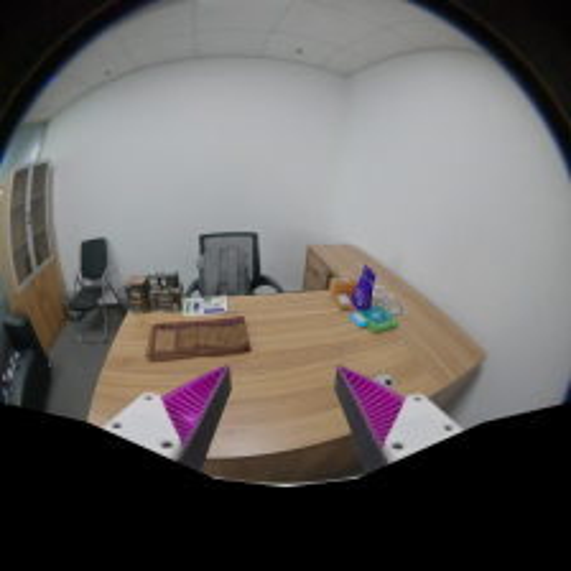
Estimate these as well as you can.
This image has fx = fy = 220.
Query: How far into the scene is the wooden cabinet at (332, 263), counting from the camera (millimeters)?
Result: 1488 millimeters
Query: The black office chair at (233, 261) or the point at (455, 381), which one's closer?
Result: the point at (455, 381)
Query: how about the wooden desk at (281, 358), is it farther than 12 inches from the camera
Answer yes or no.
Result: yes
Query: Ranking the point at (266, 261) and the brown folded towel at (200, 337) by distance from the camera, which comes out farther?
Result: the point at (266, 261)
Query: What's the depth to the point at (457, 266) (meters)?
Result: 0.968 meters
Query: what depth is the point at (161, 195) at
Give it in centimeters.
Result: 160.9 centimeters
